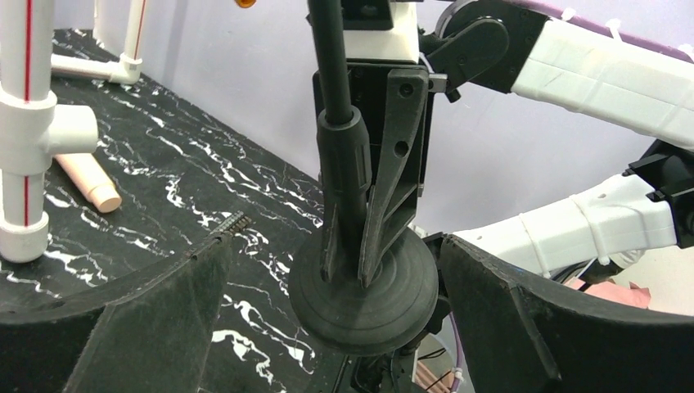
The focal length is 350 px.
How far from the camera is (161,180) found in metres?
0.490

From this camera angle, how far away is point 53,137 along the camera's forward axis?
0.839ft

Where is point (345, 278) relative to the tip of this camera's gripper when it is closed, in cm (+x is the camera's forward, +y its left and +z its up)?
(8.3, -0.6, -3.4)

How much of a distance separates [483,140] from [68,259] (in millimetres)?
597

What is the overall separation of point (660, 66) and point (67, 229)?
1.800 feet

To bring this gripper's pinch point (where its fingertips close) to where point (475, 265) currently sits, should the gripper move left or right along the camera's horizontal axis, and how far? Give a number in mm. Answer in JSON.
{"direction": "right", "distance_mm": 46}

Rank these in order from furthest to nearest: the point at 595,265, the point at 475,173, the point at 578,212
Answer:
the point at 475,173, the point at 595,265, the point at 578,212

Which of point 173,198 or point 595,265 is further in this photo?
point 173,198

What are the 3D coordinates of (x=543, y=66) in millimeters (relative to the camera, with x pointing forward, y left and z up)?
(259, -149, 98)

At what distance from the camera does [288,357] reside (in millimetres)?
379

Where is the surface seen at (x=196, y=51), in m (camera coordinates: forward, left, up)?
(0.678, 0.278, 0.287)

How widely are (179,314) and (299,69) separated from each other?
591mm

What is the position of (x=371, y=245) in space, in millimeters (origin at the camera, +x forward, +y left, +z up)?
(199, -18, -25)

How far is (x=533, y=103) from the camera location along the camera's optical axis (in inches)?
21.94

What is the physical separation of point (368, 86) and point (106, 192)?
0.343 meters

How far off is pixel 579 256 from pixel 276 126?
1.778ft

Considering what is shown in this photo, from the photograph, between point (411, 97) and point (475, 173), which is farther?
point (475, 173)

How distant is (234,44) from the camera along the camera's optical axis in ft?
2.127

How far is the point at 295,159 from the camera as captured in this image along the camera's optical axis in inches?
27.49

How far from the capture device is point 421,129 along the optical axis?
0.214 meters

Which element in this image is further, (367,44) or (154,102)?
(154,102)

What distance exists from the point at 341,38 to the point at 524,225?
311 mm

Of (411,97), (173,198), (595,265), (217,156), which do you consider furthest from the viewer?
(217,156)

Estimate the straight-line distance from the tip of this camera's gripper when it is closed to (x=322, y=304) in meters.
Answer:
0.095

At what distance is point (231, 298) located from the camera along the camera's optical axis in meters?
0.400

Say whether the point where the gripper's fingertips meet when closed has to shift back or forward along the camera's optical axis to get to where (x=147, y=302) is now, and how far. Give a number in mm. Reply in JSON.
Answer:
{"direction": "back", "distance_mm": 63}

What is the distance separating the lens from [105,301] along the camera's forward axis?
7.7 centimetres
